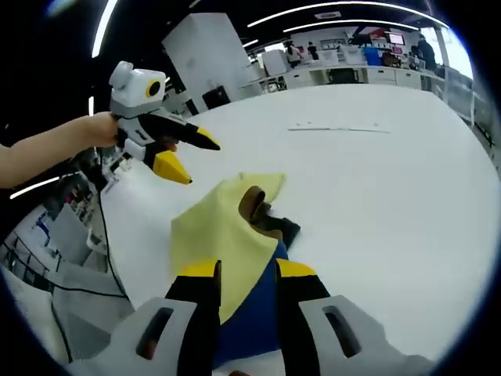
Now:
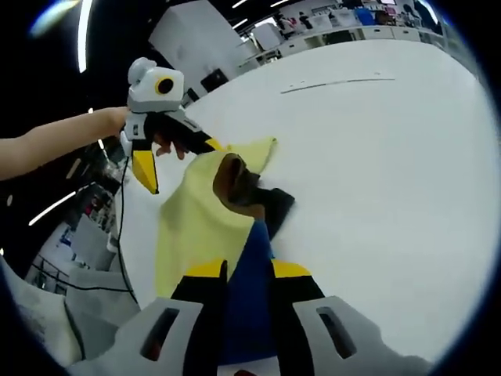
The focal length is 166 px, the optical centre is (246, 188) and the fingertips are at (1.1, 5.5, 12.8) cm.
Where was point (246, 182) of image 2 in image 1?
[263, 210]
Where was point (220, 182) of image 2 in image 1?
[244, 208]
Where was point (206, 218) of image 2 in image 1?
[236, 239]
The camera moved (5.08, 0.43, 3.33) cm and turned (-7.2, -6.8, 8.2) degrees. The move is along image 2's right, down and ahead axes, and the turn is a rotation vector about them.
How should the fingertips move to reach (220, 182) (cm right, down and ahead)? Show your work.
In image 1: (244, 208)
Lens distortion: small
Corrected for the turn = (244, 208) rotated by (7.2, 6.8, -8.2) degrees = (265, 186)
Shift in x = 265 - 220 = 45 px
Pixels from centre = 265 - 246 = 19 px
Depth = (focal length * move right - pixels from centre * move ahead) / shift = (166 * 5.08 - 19 * 3.33) / 45 = (843.28 - 63.27) / 45 = 780.01 / 45 = 17.3 cm
Right of the camera = (x - centre x) * depth / focal length = (220 - 246) * 17.3 / 166 = -2.7 cm
Down from the camera = (y - centre y) * depth / focal length = (182 - 188) * 17.3 / 166 = -0.6 cm
From the fingertips = (right, down, depth) - fingertips = (-2.7, -0.6, 17.3) - (1.1, 5.5, 12.8) = (-3.8, -6.1, 4.5) cm
Is that point where the fingertips would close? no
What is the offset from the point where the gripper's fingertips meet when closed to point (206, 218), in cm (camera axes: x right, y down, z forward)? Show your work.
In image 1: (236, 239)
Lens distortion: small
Corrected for the turn = (236, 239) rotated by (7.2, 6.8, -8.2) degrees = (261, 217)
Shift in x = 261 - 206 = 55 px
Pixels from centre = 261 - 246 = 15 px
Depth = (focal length * move right - pixels from centre * move ahead) / shift = (166 * 5.08 - 15 * 3.33) / 55 = (843.28 - 49.95) / 55 = 793.33 / 55 = 14.4 cm
Right of the camera ~ -3.6 cm
Down from the camera ~ 2.8 cm
From the fingertips = (right, down, depth) - fingertips = (-3.6, 2.8, 14.4) - (1.1, 5.5, 12.8) = (-4.7, -2.7, 1.6) cm
Is that point where the fingertips would close? no
